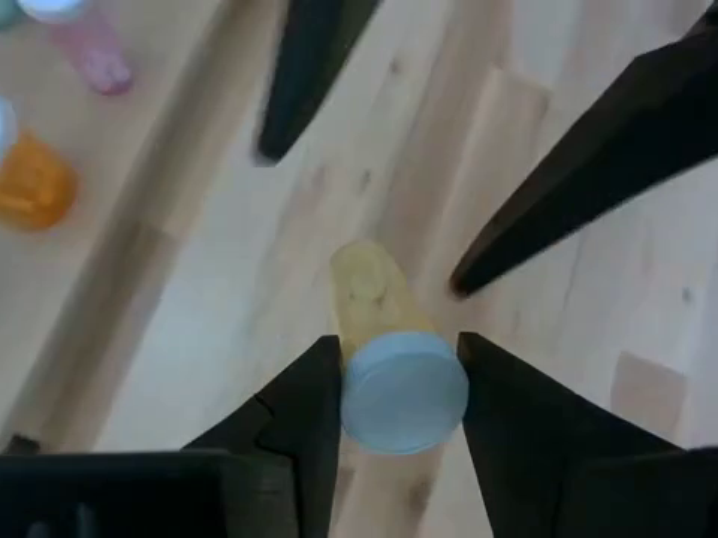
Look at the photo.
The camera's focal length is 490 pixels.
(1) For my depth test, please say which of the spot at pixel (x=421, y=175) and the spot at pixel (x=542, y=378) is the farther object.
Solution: spot at pixel (x=421, y=175)
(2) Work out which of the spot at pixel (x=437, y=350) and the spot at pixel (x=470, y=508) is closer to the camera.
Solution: spot at pixel (x=437, y=350)
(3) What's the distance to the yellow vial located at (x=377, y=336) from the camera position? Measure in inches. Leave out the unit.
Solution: 3.7
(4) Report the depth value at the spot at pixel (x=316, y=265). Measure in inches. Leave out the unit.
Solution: 10.9
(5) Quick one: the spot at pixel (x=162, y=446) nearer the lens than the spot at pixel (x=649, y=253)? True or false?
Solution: True
